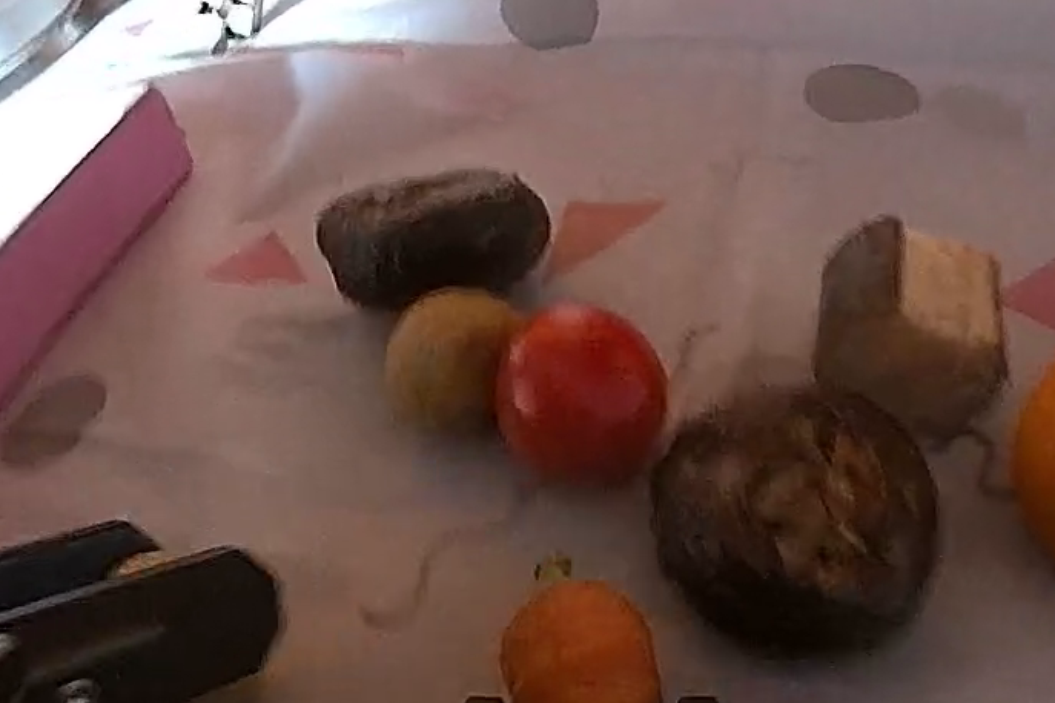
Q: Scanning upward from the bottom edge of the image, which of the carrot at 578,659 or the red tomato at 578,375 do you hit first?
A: The carrot
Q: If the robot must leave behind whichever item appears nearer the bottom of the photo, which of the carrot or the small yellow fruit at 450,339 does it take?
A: The small yellow fruit
